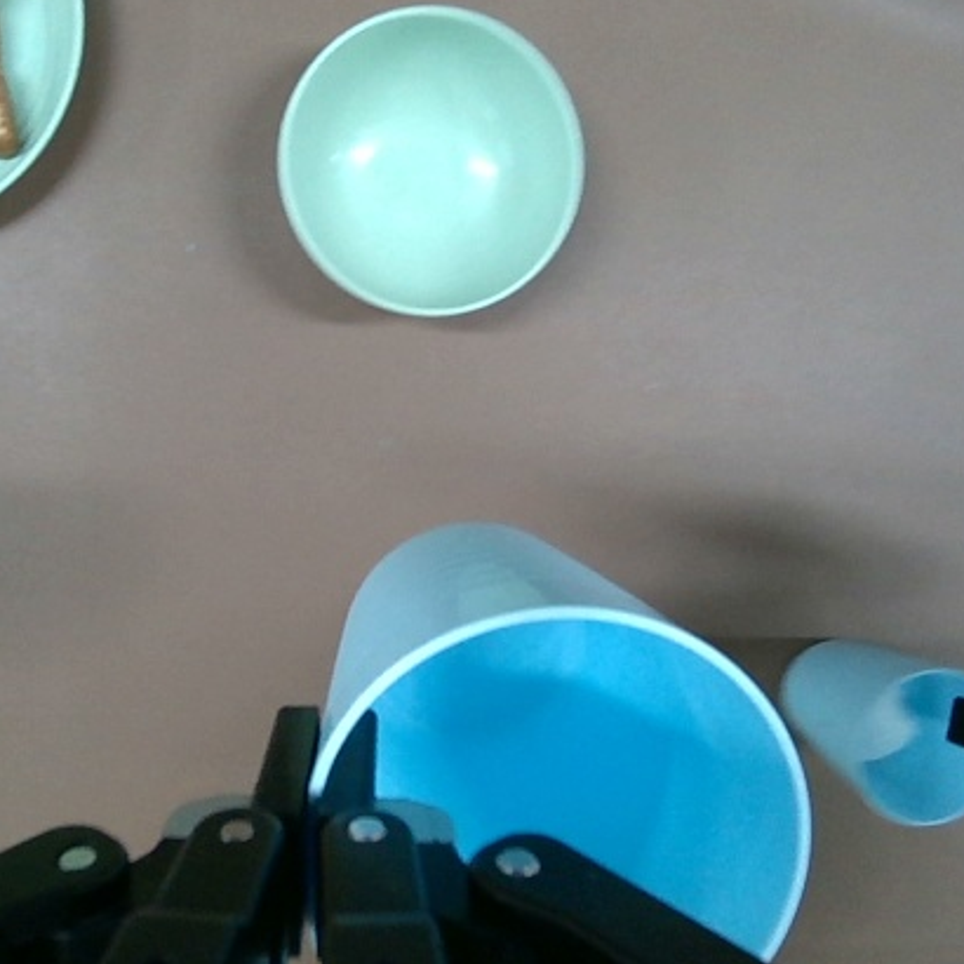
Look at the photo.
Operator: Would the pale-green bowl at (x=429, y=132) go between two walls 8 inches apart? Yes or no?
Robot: Yes.
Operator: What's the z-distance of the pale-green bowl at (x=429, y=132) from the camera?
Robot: 17.5 inches.
